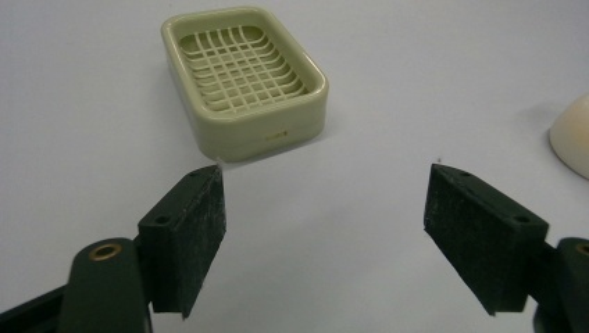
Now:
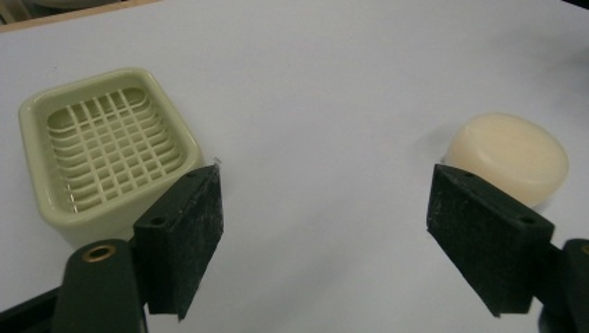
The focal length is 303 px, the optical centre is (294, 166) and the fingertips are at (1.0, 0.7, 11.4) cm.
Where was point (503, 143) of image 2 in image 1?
out of view
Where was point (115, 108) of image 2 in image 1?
[236, 42]
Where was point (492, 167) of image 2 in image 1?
out of view
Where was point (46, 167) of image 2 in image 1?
[191, 75]
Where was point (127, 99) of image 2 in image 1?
[244, 35]
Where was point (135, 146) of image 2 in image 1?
[257, 74]
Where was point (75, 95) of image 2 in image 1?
[203, 24]
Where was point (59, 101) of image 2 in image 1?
[189, 27]
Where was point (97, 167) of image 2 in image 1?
[226, 86]
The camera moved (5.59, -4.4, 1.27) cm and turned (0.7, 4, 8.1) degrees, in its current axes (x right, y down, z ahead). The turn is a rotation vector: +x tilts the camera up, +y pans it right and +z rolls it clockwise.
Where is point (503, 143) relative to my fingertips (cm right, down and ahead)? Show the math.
Same point in image 1: out of view, so can't triangulate
Depth by eye ≈ 18.8 cm
Right of the camera ≈ 13.1 cm
Down from the camera ≈ -1.5 cm
From the fingertips = (right, down, depth) − fingertips = (13.1, -1.5, 18.8) − (1.0, 0.7, 11.4) = (12.1, -2.2, 7.4) cm
Would the fingertips close on that exact spot? no
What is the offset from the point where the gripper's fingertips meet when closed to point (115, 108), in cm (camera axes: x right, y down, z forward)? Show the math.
Same point in image 1: (236, 42)
Lens distortion: small
Without the rotation = (236, 42) rotated by (-0.7, -4, -8.1) degrees = (197, 55)
Disparity in x = 197 − 115 = 82 px
Pixels from centre = 197 − 294 = -97 px
Depth = (focal length × move right − pixels from centre × move ahead) / disparity = (303 × 5.59 − (-97) × 1.27) / 82 = (1693.77 − (-123.19)) / 82 = 1816.96 / 82 = 22.2 cm
Right of the camera ≈ -13.3 cm
Down from the camera ≈ -4.3 cm
From the fingertips = (right, down, depth) − fingertips = (-13.3, -4.3, 22.2) − (1.0, 0.7, 11.4) = (-14.3, -5.0, 10.8) cm
Would the fingertips close on that exact spot? no
